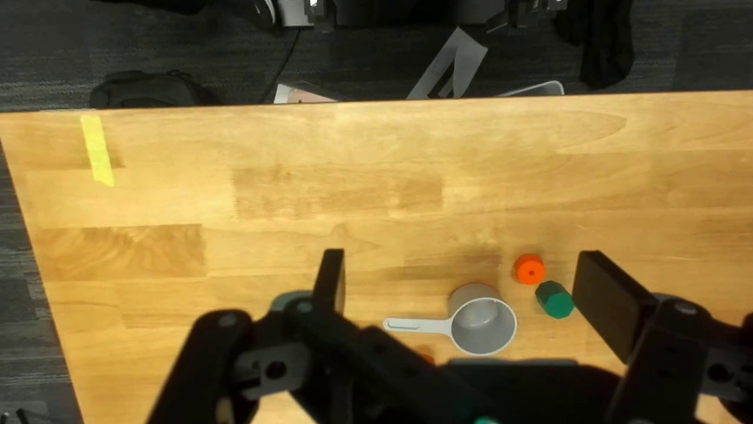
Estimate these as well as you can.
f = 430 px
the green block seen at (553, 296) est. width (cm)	3.7
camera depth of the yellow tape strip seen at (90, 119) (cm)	52.5
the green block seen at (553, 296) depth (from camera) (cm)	56.2
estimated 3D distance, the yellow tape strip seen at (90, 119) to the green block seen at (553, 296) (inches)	24.4
